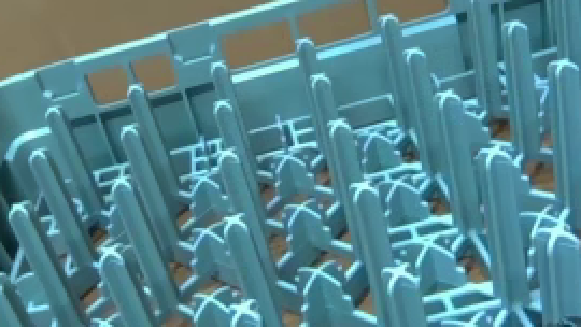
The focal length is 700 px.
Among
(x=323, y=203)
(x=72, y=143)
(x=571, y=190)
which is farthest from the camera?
(x=72, y=143)

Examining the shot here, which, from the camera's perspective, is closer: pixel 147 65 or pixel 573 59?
pixel 573 59

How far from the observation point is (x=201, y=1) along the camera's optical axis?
590mm

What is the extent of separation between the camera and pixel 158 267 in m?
0.363

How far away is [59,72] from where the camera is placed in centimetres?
45.9

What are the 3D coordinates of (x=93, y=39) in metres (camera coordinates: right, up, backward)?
(-0.174, 0.109, -0.595)

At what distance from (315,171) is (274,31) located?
0.141 m

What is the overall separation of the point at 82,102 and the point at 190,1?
164mm

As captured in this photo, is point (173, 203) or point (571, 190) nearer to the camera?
point (571, 190)

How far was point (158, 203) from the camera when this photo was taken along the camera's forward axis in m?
0.433

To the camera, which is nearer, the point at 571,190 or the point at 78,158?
the point at 571,190

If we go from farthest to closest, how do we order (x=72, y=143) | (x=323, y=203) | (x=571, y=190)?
(x=72, y=143)
(x=323, y=203)
(x=571, y=190)

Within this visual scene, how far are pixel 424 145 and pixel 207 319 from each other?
17.0cm

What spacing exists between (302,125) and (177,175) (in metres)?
0.094

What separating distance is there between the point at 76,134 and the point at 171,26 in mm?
157

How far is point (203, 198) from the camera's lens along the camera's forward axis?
45.4cm

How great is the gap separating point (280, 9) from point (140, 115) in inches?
4.63

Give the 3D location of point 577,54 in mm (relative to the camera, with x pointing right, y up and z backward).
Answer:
(171, 66, -437)

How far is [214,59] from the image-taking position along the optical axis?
46.8 cm

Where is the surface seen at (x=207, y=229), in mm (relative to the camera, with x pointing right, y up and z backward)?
(-49, -37, -409)

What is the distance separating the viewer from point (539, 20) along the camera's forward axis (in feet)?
1.549

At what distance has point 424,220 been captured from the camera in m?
0.407

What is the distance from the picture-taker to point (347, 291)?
0.361m
